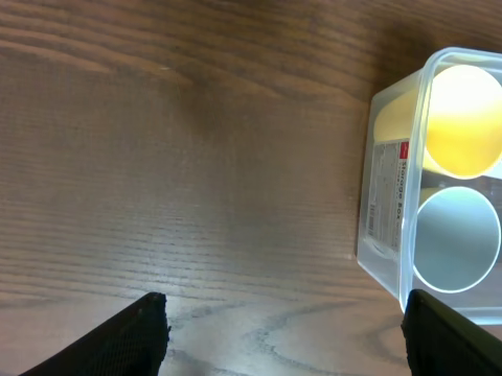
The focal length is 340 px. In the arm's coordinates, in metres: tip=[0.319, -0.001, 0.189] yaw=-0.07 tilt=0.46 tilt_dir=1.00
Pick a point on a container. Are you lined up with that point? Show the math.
Container: at (391, 209)
Where the gripper would land: (226, 220)
Error right in the picture ~ 0.103 m
Error up in the picture ~ 0.016 m
Picture right, in the arm's axes = (cos(yaw), sin(yaw)) = (cos(-0.07), sin(-0.07)) = (0.998, -0.070)
Picture up, in the arm's axes = (-sin(yaw), cos(yaw)) = (0.070, 0.998)
Move = error right * picture right + error up * picture up = 0.103 * (0.998, -0.070) + 0.016 * (0.070, 0.998) = (0.104, 0.009) m
New position = tip + move = (0.319, -0.001) + (0.104, 0.009) = (0.423, 0.008) m
Length of the move = sqrt(0.104**2 + 0.009**2) = 0.104 m
Lined up (within 0.02 m)? 0.104 >= 0.02, so no
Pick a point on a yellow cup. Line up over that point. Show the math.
Yellow cup: at (465, 119)
Where the gripper would land: (226, 220)
Error right in the picture ~ 0.170 m
Error up in the picture ~ 0.081 m
Picture right, in the arm's axes = (cos(yaw), sin(yaw)) = (cos(-0.07), sin(-0.07)) = (0.998, -0.070)
Picture up, in the arm's axes = (-sin(yaw), cos(yaw)) = (0.070, 0.998)
Move = error right * picture right + error up * picture up = 0.170 * (0.998, -0.070) + 0.081 * (0.070, 0.998) = (0.175, 0.069) m
New position = tip + move = (0.319, -0.001) + (0.175, 0.069) = (0.494, 0.068) m
Length of the move = sqrt(0.175**2 + 0.069**2) = 0.188 m
Lined up before the move (within 0.02 m)? 0.188 >= 0.02, so no
